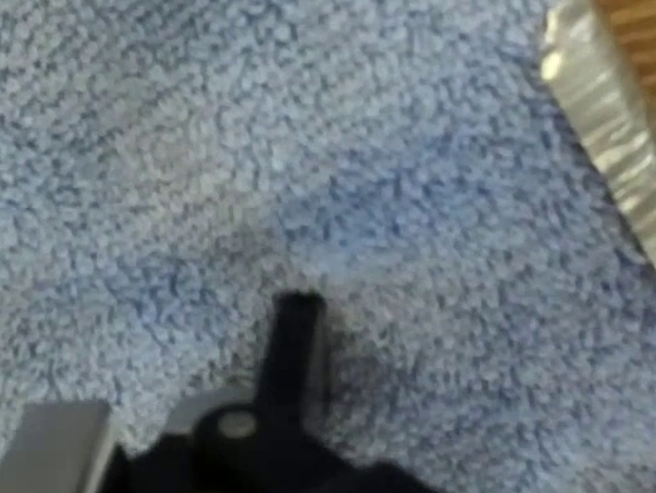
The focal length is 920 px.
Seen from the camera, point column 455, row 95 lies at a depth of 157 millimeters.
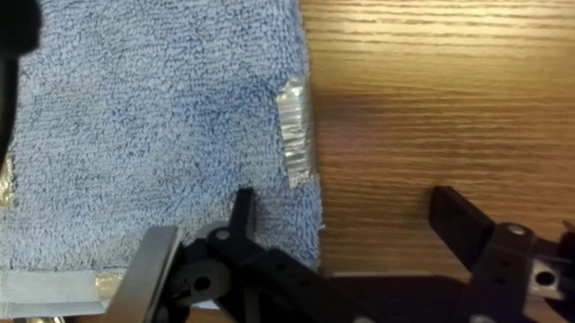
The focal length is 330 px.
Seen from the camera, point column 390, row 254 lies at a depth of 173 millimeters.
